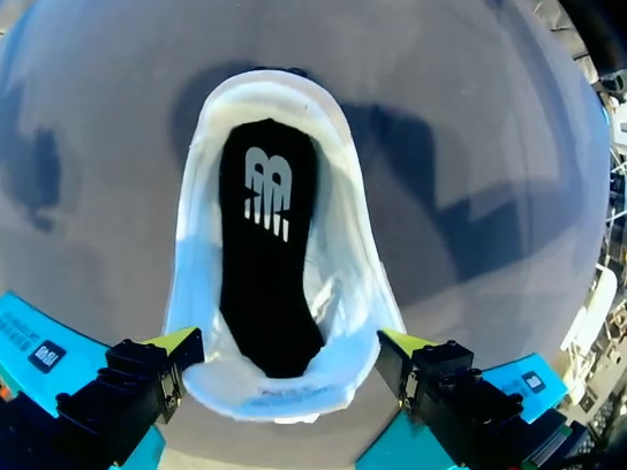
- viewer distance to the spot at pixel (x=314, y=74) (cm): 16.2
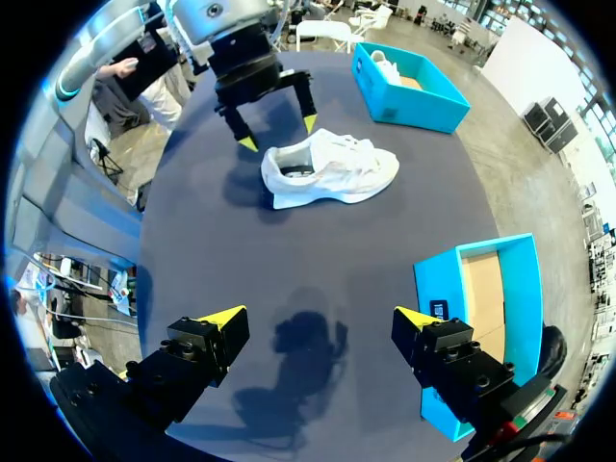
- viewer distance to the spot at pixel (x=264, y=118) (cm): 48.4
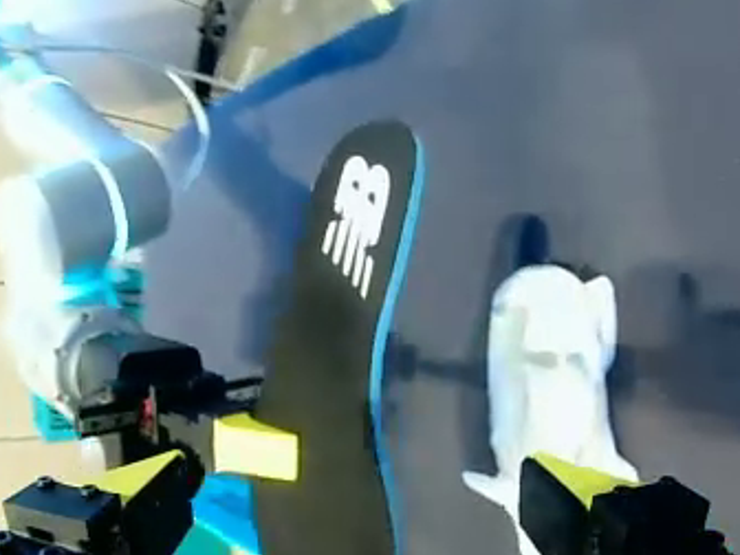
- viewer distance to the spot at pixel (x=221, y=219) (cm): 73.5
